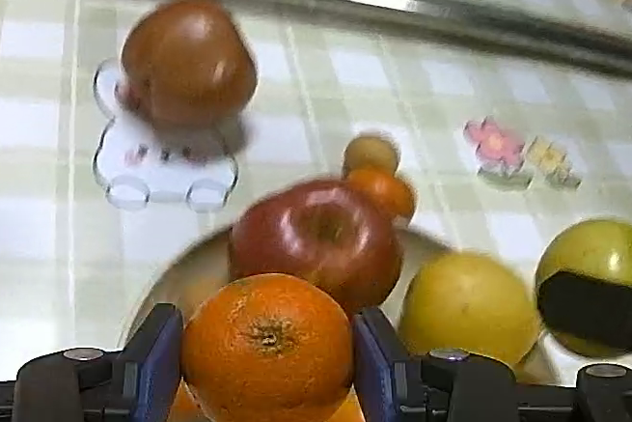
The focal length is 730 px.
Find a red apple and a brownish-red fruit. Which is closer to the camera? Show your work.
Red apple: pixel (316, 238), depth ≈ 27.7 cm
Brownish-red fruit: pixel (188, 64), depth ≈ 33.8 cm
Compare the depths: 27.7 < 33.8
Answer: red apple
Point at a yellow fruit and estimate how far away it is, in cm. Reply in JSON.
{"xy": [466, 305], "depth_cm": 28.1}
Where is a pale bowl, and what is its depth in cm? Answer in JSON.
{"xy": [172, 271], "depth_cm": 28.6}
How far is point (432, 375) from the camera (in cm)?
11.1
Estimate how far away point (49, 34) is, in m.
0.393
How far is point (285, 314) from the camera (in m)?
0.142
